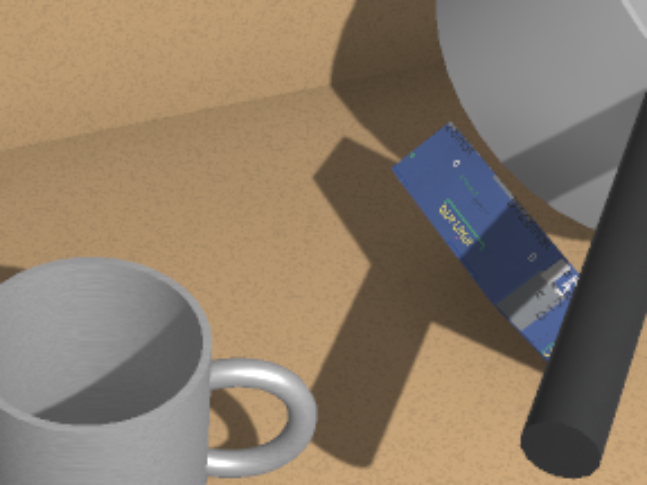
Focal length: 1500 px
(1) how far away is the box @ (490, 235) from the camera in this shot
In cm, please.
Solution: roughly 56.9 centimeters
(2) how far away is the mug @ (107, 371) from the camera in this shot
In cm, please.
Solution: roughly 55.7 centimeters
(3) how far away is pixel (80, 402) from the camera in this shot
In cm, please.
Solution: roughly 56.7 centimeters
